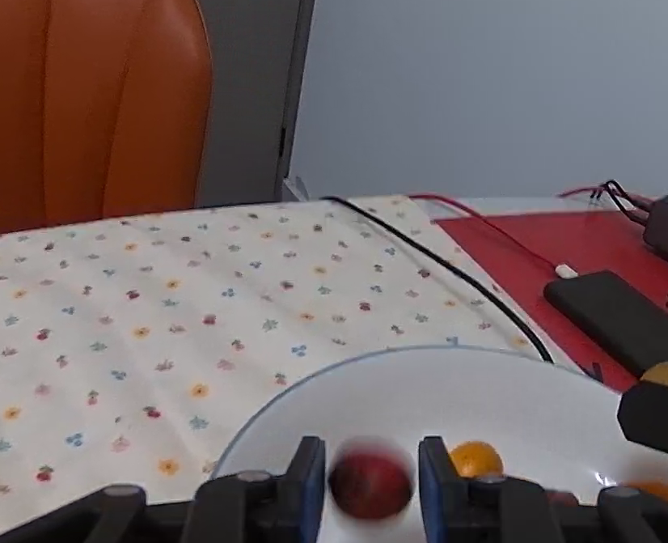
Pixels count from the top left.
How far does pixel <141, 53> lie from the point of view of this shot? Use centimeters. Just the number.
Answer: 73.3
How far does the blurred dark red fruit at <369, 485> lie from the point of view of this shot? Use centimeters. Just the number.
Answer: 13.8
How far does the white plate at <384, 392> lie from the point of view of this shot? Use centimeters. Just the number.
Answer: 23.8
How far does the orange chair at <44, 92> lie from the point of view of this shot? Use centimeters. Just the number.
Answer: 75.1
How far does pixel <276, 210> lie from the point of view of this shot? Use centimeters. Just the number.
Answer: 42.9
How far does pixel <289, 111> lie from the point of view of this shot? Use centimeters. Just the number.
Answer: 190.7
